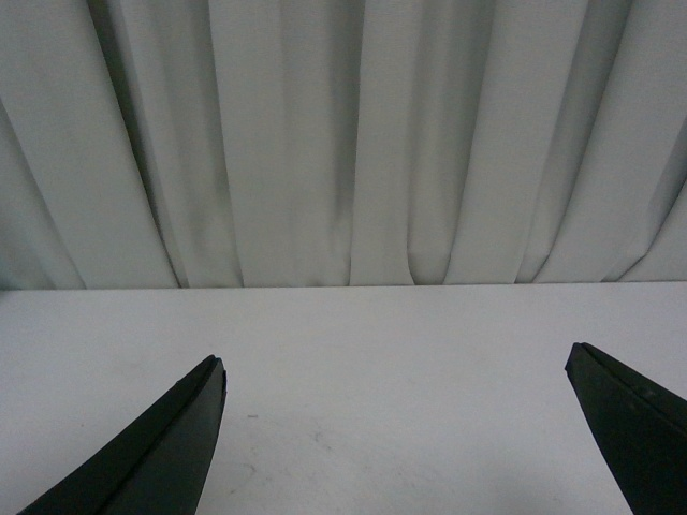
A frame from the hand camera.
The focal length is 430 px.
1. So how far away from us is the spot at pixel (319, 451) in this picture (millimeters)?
367 millimetres
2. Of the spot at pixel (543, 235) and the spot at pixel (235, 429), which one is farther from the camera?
the spot at pixel (543, 235)
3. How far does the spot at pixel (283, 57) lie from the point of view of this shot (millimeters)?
396 millimetres
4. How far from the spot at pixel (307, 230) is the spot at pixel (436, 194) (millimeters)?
157 millimetres
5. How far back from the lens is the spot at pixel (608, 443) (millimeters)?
88 millimetres
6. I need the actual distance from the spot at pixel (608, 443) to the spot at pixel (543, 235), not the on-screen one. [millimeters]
490 millimetres
